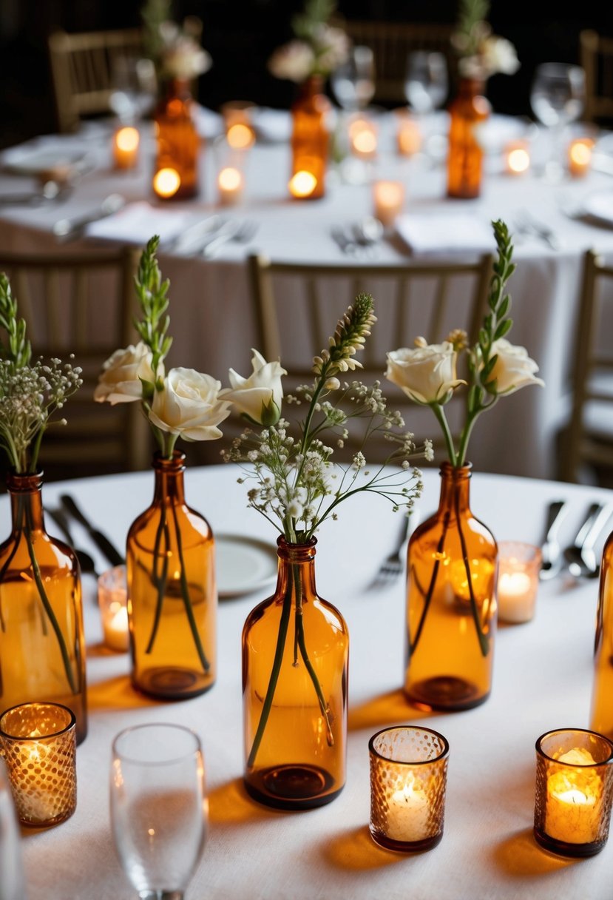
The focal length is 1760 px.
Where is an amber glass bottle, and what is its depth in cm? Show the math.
Location: (294, 691)
Opposite edges: (294, 545), (294, 807)
Apparent span = 807 − 545 = 262 px
Actual span ≈ 19.4 cm
Distance from the camera = focal length × actual span ÷ apparent span = 1760 × 19.4 ÷ 262 = 130.3 cm
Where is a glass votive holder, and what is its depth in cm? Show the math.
Location: (407, 787)
Opposite edges: (407, 851), (409, 725)
Apparent span = √((409 − 407)² + (851 − 725)²) = 126 px
Actual span ≈ 9.1 cm
Distance from the camera = focal length × actual span ÷ apparent span = 1760 × 9.1 ÷ 126 = 127.1 cm
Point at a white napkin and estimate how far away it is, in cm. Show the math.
Location: (140, 224)
Opposite edges: (86, 229), (192, 219)
Apparent span = √((192 − 86)² + (229 − 219)²) = 106 px
Actual span ≈ 16.4 cm
Distance from the camera = focal length × actual span ÷ apparent span = 1760 × 16.4 ÷ 106 = 272.3 cm
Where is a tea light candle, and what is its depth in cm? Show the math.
Location: (114, 608)
Opposite edges: (112, 569), (117, 650)
Apparent span = √((117 − 112)² + (650 − 569)²) = 81 px
Actual span ≈ 6.9 cm
Distance from the camera = focal length × actual span ÷ apparent span = 1760 × 6.9 ÷ 81 = 149.9 cm
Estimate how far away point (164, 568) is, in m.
1.423
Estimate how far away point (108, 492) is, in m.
1.746
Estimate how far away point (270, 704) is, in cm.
130.2
